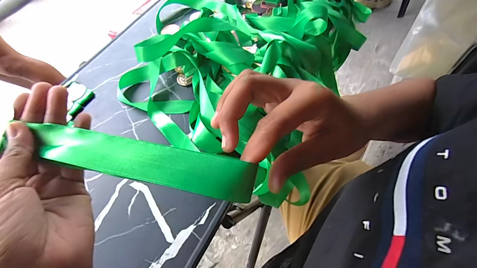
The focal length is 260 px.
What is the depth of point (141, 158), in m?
0.170
